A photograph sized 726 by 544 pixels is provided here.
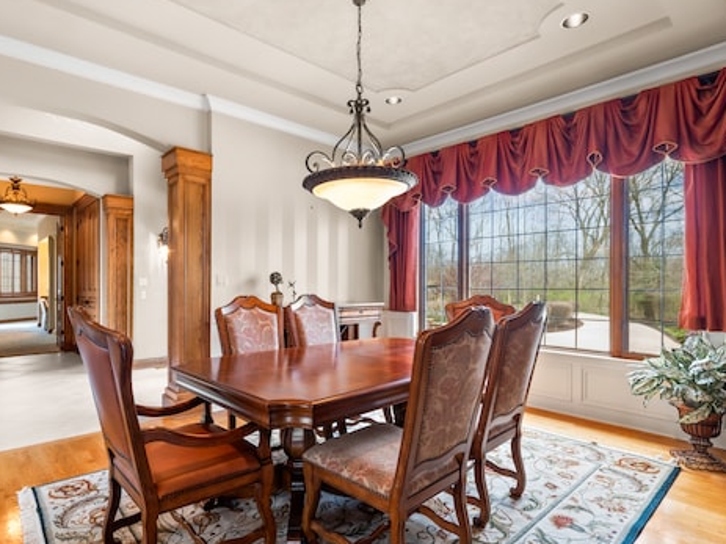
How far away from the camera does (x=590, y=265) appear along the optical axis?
3957 mm

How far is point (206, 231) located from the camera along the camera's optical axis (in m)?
3.85

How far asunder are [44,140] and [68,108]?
2.18 m

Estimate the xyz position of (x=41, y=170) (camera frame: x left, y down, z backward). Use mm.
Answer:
(3917, -1234, -5106)

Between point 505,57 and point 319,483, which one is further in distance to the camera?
point 505,57

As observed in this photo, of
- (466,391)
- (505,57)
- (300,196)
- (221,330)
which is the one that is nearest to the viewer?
(466,391)

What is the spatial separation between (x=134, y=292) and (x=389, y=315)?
132 inches

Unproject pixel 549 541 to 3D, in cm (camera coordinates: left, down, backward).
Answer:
(-82, 120, -195)

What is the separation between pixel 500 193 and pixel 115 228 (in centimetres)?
481

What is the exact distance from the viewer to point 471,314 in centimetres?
159

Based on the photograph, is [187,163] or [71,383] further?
[71,383]

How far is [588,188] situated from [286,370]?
3.23 m

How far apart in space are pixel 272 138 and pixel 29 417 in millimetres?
3341

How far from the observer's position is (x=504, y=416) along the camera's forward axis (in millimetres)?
2181

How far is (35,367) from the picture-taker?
18.1 feet

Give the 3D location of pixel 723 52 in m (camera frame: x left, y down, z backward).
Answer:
(-2.40, -1.46, -3.16)

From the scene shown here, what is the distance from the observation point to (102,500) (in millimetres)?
2146

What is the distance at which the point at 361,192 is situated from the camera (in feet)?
8.56

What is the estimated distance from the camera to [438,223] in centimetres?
516

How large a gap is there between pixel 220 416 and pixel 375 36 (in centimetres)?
323

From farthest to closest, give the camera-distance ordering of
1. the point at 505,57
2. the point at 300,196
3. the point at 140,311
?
1. the point at 140,311
2. the point at 300,196
3. the point at 505,57

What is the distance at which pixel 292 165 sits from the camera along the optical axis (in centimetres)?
459
